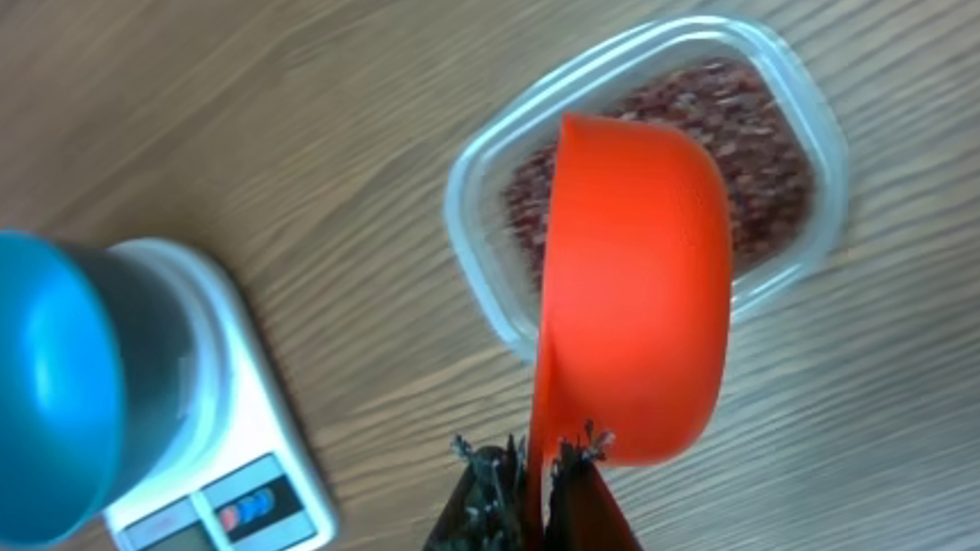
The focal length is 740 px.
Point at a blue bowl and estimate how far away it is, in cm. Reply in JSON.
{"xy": [44, 347], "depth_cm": 45.4}
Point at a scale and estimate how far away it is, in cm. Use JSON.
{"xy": [226, 513], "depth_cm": 44.1}
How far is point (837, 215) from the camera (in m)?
0.276
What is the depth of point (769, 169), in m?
0.319
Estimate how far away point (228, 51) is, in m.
0.460
